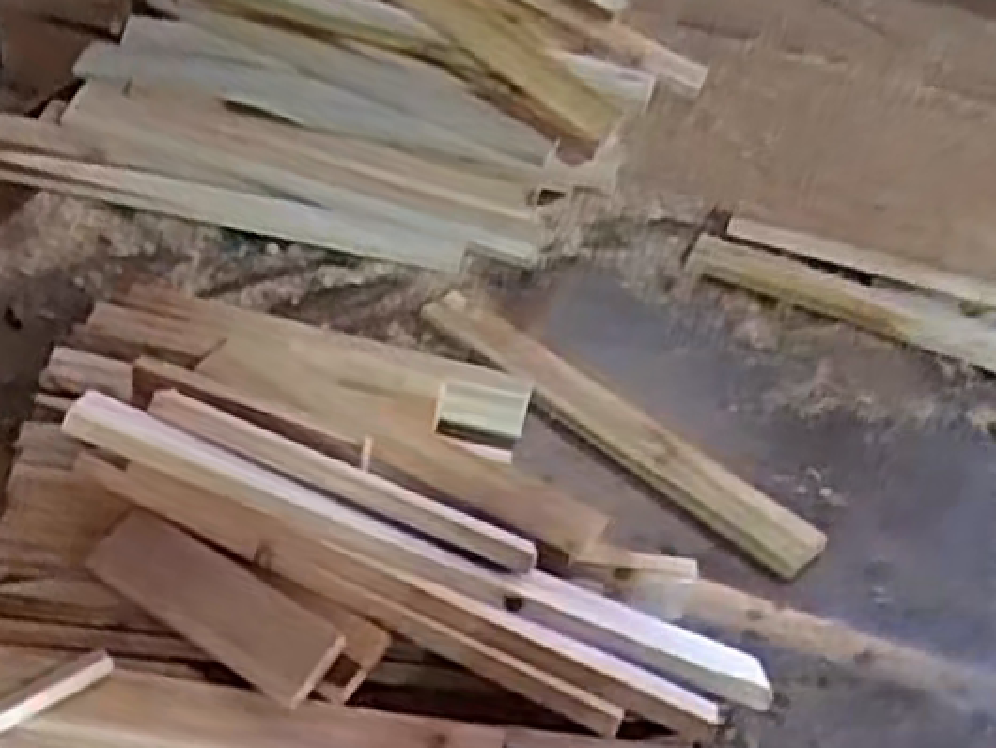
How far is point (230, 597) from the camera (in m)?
0.756
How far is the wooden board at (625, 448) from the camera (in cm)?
105.6
